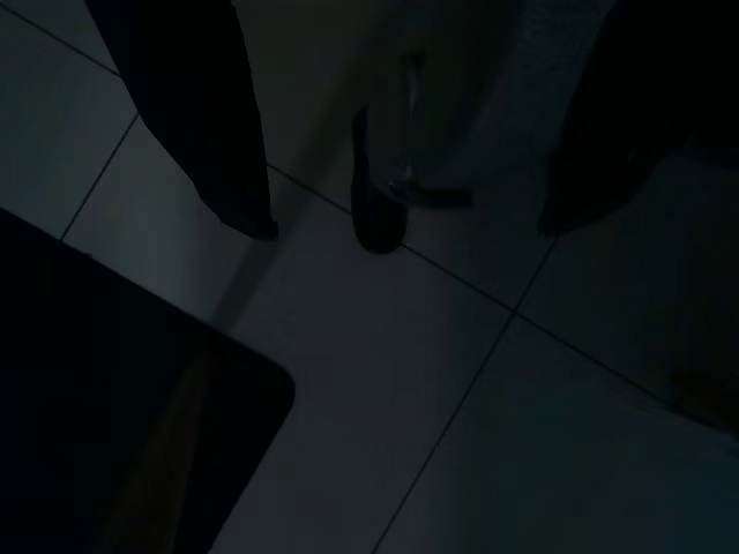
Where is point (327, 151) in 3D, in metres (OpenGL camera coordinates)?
(-0.057, 0.178, -0.606)

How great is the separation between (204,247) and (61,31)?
1.094ft

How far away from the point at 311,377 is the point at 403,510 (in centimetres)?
23.1

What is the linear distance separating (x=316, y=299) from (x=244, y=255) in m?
0.113

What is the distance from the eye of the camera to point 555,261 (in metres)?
0.629

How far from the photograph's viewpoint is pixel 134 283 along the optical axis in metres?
0.601

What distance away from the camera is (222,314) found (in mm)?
613

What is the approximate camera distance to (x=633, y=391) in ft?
2.106

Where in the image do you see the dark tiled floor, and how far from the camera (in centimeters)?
(463, 403), 63.5 centimeters

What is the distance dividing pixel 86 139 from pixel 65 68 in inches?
3.67

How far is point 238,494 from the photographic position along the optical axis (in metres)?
0.625

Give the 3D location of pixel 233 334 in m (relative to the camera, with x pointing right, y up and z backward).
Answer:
(-0.183, -0.065, -0.614)

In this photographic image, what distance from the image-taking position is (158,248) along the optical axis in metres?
0.607

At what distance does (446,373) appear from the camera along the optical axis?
0.631 metres

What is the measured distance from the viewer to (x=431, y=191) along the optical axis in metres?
0.271
